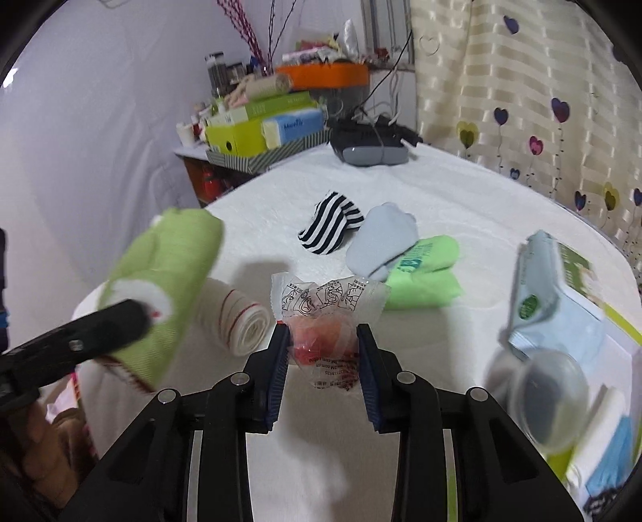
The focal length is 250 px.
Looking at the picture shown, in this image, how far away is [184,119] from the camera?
2.605 feet

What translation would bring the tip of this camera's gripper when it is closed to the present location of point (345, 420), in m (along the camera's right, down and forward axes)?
(0.017, 0.066, 0.015)

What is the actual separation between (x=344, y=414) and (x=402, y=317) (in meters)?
0.093

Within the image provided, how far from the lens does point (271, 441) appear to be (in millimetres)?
137

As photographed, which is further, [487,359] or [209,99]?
[209,99]

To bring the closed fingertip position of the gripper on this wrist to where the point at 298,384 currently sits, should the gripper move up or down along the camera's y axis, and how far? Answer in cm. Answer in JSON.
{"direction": "down", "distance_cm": 4.8}

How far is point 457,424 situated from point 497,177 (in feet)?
1.590

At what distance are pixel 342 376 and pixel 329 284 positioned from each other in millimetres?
45

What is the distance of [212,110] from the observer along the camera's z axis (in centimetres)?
67.6

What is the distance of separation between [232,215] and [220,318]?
8.35 inches

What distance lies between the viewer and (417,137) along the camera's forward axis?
1.195 ft

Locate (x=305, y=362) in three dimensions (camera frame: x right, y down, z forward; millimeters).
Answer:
(-6, 41, 103)

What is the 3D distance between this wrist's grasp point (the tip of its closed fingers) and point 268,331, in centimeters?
8.2

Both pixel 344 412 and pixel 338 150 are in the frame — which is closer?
pixel 344 412

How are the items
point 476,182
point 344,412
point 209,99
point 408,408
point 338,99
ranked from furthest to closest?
point 209,99
point 338,99
point 476,182
point 344,412
point 408,408

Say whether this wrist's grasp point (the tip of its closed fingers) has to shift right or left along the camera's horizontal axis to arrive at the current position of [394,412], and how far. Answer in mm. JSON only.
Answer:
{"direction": "right", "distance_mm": 22}

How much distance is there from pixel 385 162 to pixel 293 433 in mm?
421

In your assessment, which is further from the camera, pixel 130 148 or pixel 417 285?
pixel 130 148

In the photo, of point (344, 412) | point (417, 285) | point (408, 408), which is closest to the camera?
point (408, 408)

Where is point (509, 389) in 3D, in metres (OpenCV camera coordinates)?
(0.112, 0.071, 0.100)

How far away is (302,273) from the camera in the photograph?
9.56 inches

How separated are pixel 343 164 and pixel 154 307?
0.400 m

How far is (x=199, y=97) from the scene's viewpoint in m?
0.776

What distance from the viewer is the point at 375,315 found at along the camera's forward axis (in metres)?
0.117

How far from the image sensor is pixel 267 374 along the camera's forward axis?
81 mm

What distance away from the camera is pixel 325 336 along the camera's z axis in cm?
10.5

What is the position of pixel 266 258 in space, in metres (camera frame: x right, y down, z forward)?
(-0.057, -0.012, 0.264)
